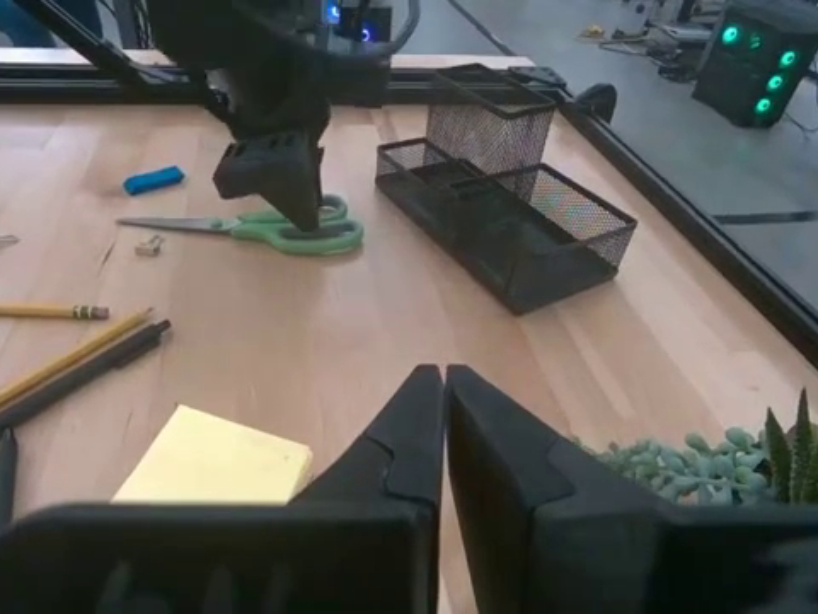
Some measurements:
If the left half of the photo were blacked out, could you still see the scissors?
no
Which way should the scissors slide to get closer to the centre of the photo, right or left?
right
